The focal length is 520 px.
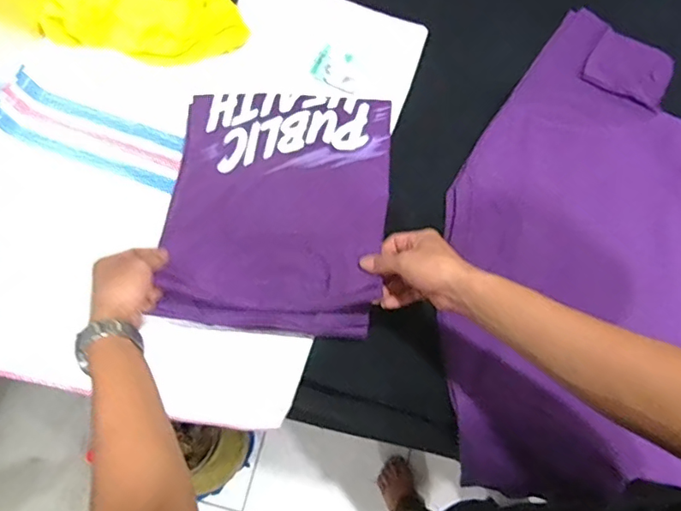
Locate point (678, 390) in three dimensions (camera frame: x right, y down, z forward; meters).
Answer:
(0.275, 0.110, 0.427)

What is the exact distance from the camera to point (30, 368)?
742 millimetres

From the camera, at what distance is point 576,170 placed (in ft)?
2.531

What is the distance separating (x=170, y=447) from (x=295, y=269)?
257 millimetres

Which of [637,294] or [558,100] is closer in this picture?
[637,294]

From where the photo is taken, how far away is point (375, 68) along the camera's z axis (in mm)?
831

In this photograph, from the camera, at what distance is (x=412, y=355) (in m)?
0.669

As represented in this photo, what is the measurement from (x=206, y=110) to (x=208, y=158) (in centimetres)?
7.9

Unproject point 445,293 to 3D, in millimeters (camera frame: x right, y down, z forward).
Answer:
(110, 40, 548)

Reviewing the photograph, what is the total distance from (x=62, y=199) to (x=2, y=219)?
87mm

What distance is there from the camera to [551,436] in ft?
2.088

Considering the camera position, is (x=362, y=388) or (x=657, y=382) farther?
(x=362, y=388)

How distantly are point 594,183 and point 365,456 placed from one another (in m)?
0.927

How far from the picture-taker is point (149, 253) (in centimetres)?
61.1

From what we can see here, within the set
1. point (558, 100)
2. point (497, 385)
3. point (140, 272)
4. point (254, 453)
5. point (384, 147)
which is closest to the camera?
point (140, 272)

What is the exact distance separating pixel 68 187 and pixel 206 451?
718mm

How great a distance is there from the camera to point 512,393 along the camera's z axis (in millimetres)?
648

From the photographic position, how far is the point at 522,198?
75.3 centimetres

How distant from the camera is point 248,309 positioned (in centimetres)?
63.3

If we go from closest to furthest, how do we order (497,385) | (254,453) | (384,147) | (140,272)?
(140,272) < (497,385) < (384,147) < (254,453)

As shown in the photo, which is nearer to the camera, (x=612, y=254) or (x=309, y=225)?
(x=309, y=225)

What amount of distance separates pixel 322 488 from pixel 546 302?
1042 mm

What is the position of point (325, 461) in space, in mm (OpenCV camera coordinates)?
(-40, 535, 1361)
